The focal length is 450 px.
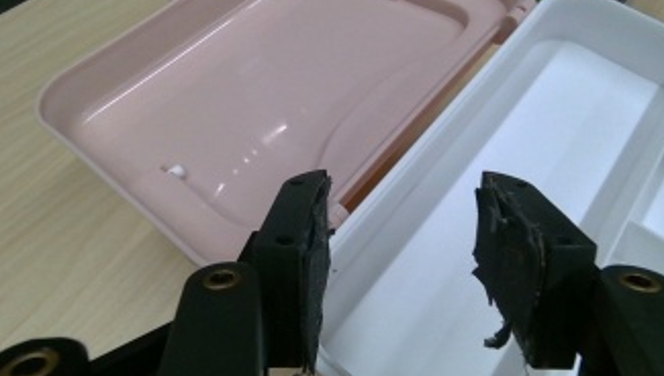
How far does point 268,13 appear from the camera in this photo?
0.897ft

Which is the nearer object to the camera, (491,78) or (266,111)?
(491,78)

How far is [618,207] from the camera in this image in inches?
7.16

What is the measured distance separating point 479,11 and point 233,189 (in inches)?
6.25

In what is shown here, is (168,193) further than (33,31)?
No

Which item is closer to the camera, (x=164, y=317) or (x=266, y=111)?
(x=266, y=111)

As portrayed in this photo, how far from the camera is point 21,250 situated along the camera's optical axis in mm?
292

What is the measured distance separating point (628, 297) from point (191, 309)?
0.06m

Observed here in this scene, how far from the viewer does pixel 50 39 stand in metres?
0.38

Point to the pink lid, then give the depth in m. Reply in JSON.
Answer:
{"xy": [272, 72], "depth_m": 0.247}

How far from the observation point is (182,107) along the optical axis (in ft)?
0.78

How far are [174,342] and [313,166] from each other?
0.15 metres

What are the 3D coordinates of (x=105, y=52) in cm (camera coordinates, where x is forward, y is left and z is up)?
(23.3, 11.4, 6.9)

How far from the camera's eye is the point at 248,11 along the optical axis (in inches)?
10.76

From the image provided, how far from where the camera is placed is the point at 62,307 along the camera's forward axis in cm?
27.3

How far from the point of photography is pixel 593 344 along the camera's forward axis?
6.6 cm

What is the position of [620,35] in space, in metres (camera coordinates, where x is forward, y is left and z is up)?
(0.207, -0.143, 0.076)

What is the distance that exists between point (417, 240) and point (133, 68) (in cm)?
17.5
